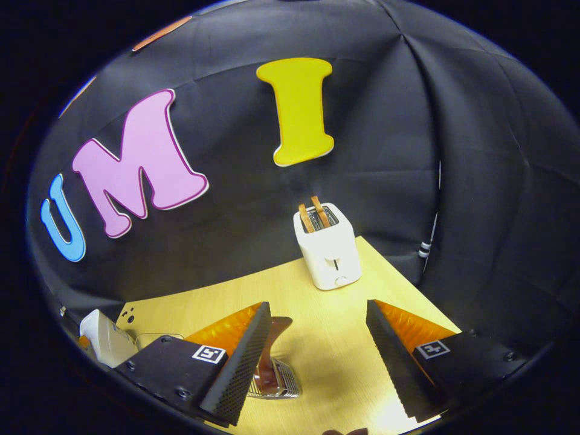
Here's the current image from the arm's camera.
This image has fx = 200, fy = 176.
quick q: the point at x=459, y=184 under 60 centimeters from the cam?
yes
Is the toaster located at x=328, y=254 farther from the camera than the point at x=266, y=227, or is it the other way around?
the point at x=266, y=227
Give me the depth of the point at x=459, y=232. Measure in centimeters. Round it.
about 38 centimeters
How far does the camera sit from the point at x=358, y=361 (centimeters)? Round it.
about 24 centimeters
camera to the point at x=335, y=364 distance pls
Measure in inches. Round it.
about 10 inches
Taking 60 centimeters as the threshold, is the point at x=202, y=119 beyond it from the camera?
no
